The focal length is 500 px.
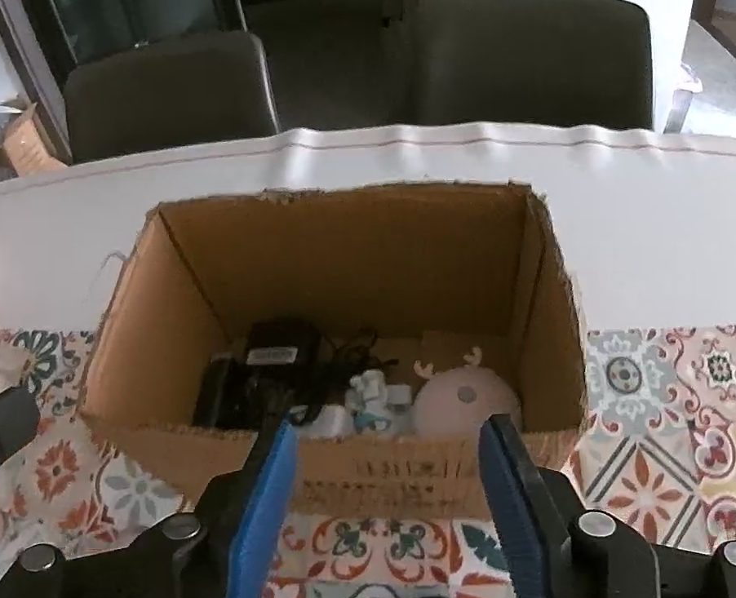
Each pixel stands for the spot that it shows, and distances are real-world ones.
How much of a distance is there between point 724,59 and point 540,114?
8.555ft

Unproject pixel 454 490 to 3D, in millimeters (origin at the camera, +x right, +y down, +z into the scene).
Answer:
(42, 94, 232)

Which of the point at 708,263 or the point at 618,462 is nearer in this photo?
the point at 618,462

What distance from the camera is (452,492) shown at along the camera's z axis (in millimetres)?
236

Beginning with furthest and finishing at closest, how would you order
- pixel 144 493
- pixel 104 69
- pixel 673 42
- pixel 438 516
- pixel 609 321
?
pixel 673 42 > pixel 104 69 > pixel 609 321 > pixel 144 493 > pixel 438 516

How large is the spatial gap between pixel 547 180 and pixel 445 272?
0.245 metres

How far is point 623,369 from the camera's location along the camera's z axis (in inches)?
13.75

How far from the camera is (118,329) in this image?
0.251 m

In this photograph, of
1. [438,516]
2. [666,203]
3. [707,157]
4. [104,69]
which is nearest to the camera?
[438,516]

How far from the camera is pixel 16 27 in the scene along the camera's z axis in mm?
1206

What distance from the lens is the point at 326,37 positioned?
2440 millimetres

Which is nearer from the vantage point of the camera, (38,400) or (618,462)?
(618,462)

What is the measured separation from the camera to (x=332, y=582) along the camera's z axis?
28.4 centimetres

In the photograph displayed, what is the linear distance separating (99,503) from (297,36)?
2.715m

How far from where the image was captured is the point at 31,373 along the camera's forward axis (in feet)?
1.370

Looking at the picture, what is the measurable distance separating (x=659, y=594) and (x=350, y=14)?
311.6 centimetres

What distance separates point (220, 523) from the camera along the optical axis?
0.080 m

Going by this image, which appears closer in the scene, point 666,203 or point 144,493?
point 144,493

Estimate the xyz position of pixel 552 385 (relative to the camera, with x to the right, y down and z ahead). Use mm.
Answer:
(92, 44, 239)

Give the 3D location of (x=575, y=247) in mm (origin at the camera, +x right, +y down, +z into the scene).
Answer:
(190, -47, 432)

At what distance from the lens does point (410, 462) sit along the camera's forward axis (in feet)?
0.652

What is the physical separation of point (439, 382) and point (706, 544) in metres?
0.225

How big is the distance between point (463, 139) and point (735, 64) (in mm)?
2832
